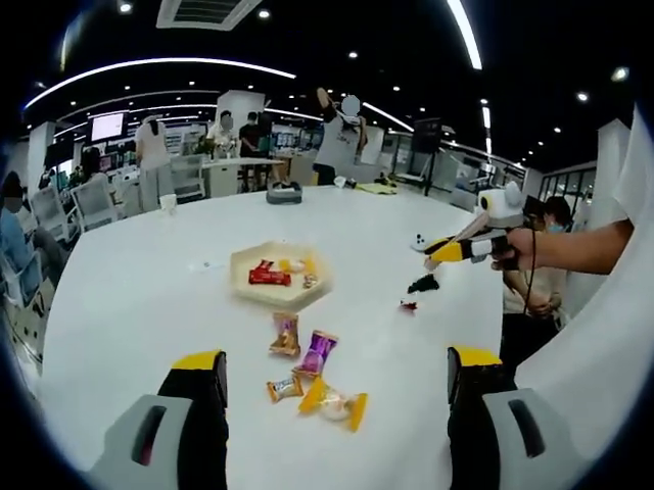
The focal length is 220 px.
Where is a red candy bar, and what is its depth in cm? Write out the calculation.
Pixel: (260, 276)
Opposite edges: (249, 276), (290, 277)
Apparent size = √((290 − 249)² + (277 − 276)²) = 41 px
Actual size ≈ 8.2 cm
Distance = focal length × actual size / apparent size = 220 × 8.2 / 41 = 44.0 cm
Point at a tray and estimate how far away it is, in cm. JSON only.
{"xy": [273, 296], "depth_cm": 34.3}
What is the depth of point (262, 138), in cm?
333.3
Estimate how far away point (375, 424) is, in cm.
19.3
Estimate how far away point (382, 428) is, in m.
0.187
